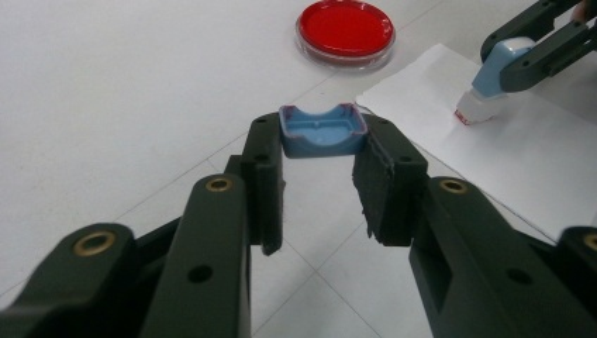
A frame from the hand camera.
[request] From where this photo was taken, how far away is the point at (106, 204)? Answer in a sentence.
[reply] The camera is separated from the point at (106, 204) by 16.6 cm.
[request] Determine whether the point at (561, 193) or the point at (171, 31) is closer to the camera. Answer in a sentence.
[reply] Out of the point at (561, 193) and the point at (171, 31), closest to the camera is the point at (561, 193).
[request] What is the depth value of the point at (48, 124)? Answer in a sentence.
[reply] The range from the camera to the point at (48, 124) is 19.6 cm.
[request] distance from camera to the point at (497, 123)? Answer in a sentence.
[reply] The point at (497, 123) appears at a camera distance of 21.0 cm.
[request] By how much does the camera's distance to the point at (569, 189) exceed its distance to the point at (294, 280)? Answer in a sentence.
[reply] Subtracting the depth of the point at (294, 280) from that of the point at (569, 189) gives 3.4 cm.
[request] Tell me the distance between the point at (48, 124) and the point at (497, 123). Answer in a sentence.
[reply] Measured in 3D, the distance from the point at (48, 124) to the point at (497, 123) is 30.0 cm.
[request] How far would I have to move to get from the point at (569, 189) to the point at (561, 193) in a straight line? Answer in a sentence.
[reply] distance from the point at (569, 189) to the point at (561, 193) is roughly 0.7 cm
